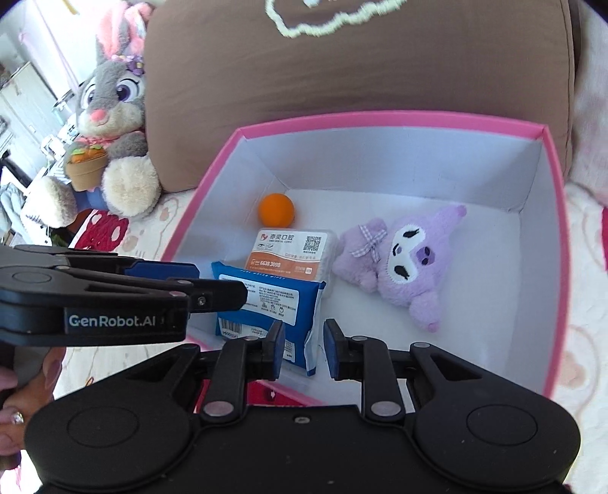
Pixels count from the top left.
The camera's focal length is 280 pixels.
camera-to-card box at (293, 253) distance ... 263 mm.
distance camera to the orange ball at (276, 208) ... 299 mm.
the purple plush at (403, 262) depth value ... 208 mm.
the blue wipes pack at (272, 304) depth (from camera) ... 240 mm.
